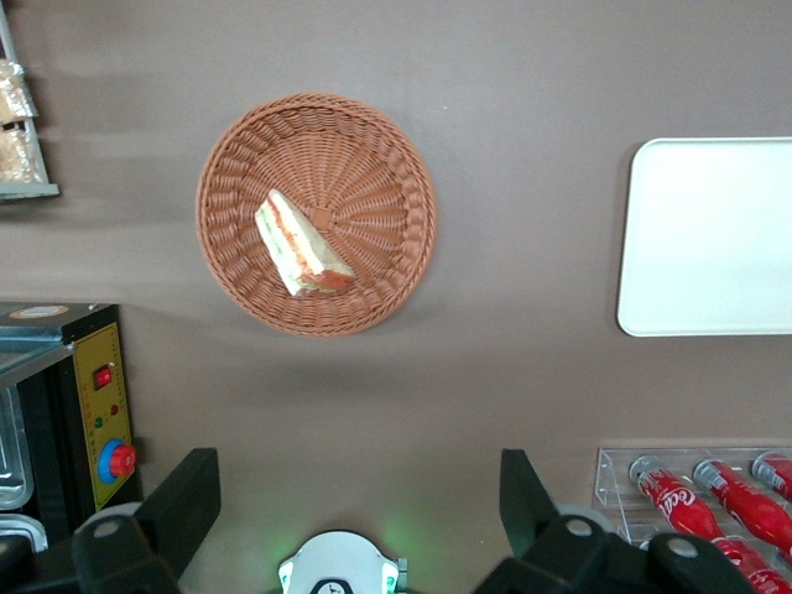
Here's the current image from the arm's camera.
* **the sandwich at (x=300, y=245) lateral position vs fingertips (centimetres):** left: 10.0
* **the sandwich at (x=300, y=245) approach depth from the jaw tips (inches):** 16.0
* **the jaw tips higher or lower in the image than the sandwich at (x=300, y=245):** lower
